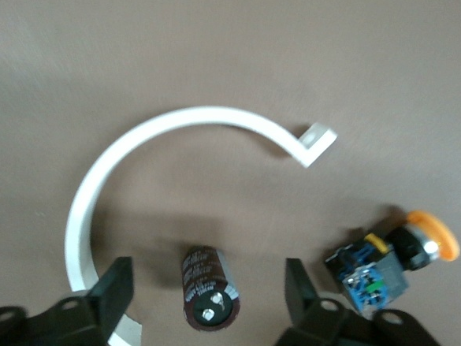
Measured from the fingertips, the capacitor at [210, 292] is 1.4 centimetres away.
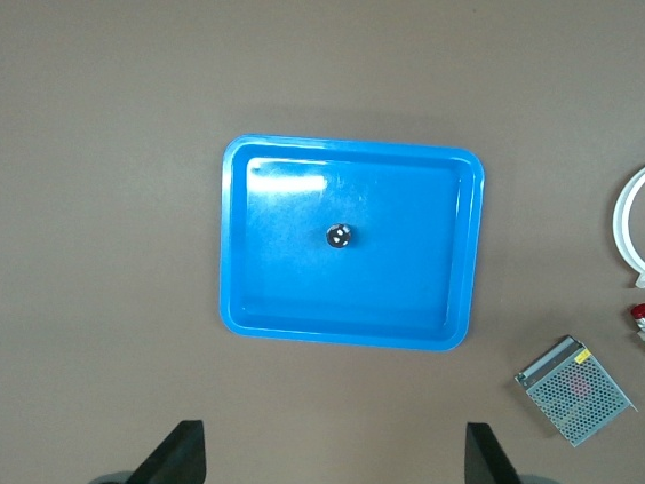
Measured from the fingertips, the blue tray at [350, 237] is 40.9 centimetres away.
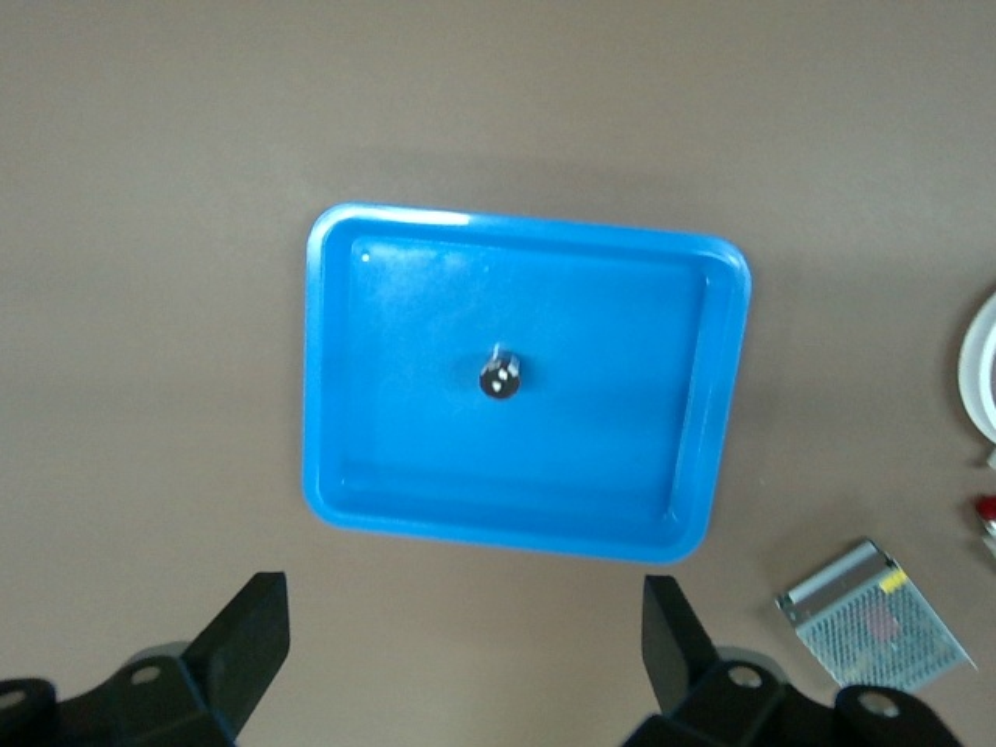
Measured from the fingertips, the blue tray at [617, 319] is 35.2 centimetres away.
